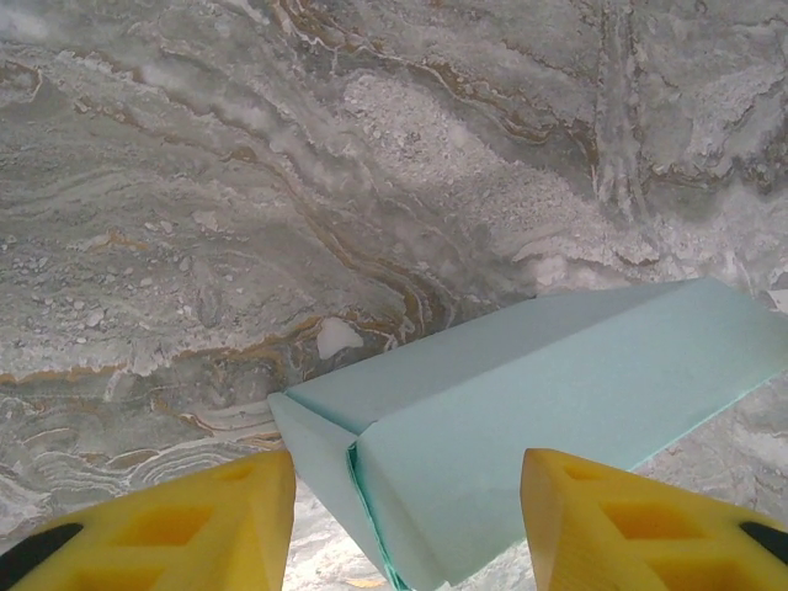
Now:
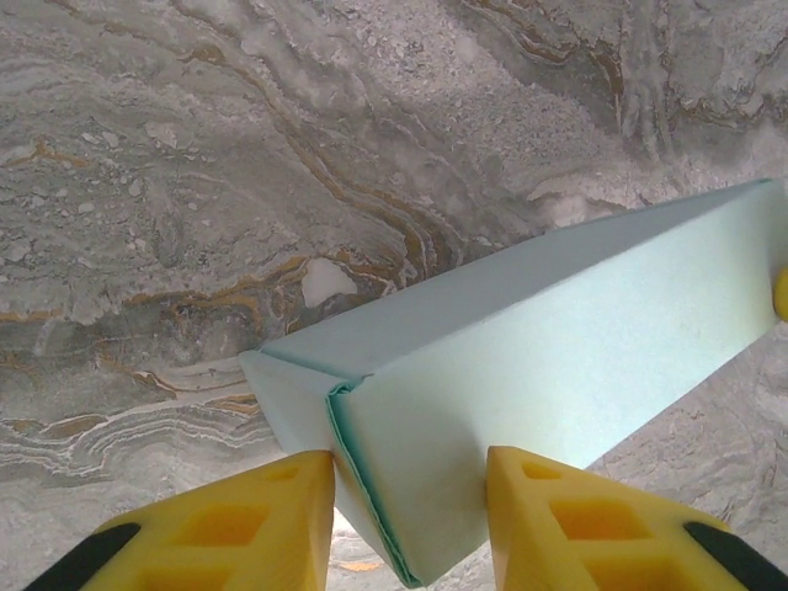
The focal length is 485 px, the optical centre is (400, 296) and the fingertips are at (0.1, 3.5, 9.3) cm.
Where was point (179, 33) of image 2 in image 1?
[220, 139]
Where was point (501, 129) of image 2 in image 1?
[488, 202]
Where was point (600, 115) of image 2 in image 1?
[577, 184]
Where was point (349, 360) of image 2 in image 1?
[357, 408]
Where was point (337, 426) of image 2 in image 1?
[351, 465]
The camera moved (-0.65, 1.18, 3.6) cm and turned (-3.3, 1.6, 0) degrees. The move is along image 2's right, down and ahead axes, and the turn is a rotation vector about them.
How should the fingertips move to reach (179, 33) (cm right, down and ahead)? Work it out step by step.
In image 1: (220, 139)
Lens distortion: small
Corrected for the turn = (220, 139) rotated by (3.3, -1.6, 0) degrees = (200, 106)
Parallax in y = 106 - 33 = 73 px
Pixels from centre = 106 - 296 = -190 px
Depth = (focal length · move down - pixels from centre · move ahead) / parallax = (485 · 1.18 - (-190) · 3.6) / 73 = (572.3 - (-684)) / 73 = 1256.3 / 73 = 17.2 cm
Right of the camera ≈ -8.0 cm
Down from the camera ≈ -9.4 cm
Offset = (right, down, depth) - fingertips = (-8.0, -9.4, 17.2) - (0.1, 3.5, 9.3) = (-8.1, -12.9, 7.9) cm
If I closed now, would that point be between the fingertips? no
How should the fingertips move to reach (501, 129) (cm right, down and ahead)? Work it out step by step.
In image 1: (488, 202)
Lens distortion: small
Corrected for the turn = (488, 202) rotated by (3.3, -1.6, 0) degrees = (475, 173)
Parallax in y = 173 - 129 = 44 px
Pixels from centre = 173 - 296 = -123 px
Depth = (focal length · move down - pixels from centre · move ahead) / parallax = (485 · 1.18 - (-123) · 3.6) / 44 = (572.3 - (-442.8)) / 44 = 1015.1 / 44 = 23.1 cm
Right of the camera = (x - centre x) · depth / focal length = (501 - 400) · 23.1 / 485 = 4.8 cm
Down from the camera = (y - centre y) · depth / focal length = (129 - 296) · 23.1 / 485 = -8.0 cm
Offset = (right, down, depth) - fingertips = (4.8, -8.0, 23.1) - (0.1, 3.5, 9.3) = (4.7, -11.5, 13.8) cm
If I closed now, would that point be between the fingertips? no
